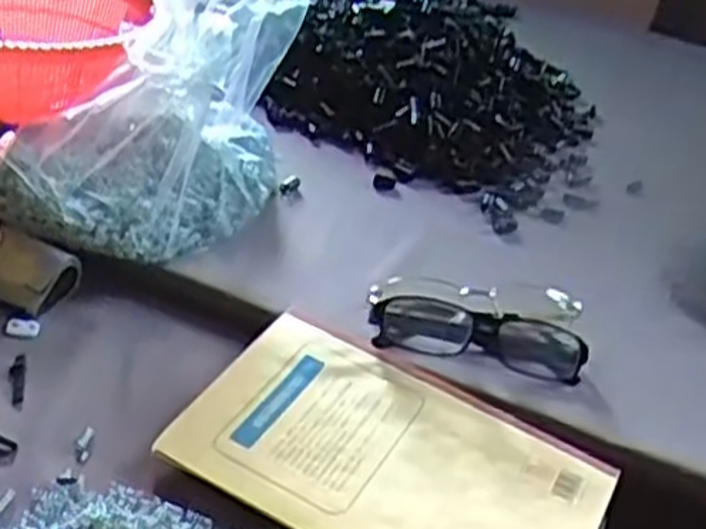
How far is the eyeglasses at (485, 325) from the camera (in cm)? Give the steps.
Edge pixels: (366, 300), (587, 343)
True span ≈ 13.5 cm
Span in pixels = √((587 − 366)² + (343 − 300)²) = 225 px
Focal length ≈ 960 px
Depth = focal length × true span ÷ span in pixels = 960 × 13.5 ÷ 225 = 57.6 cm
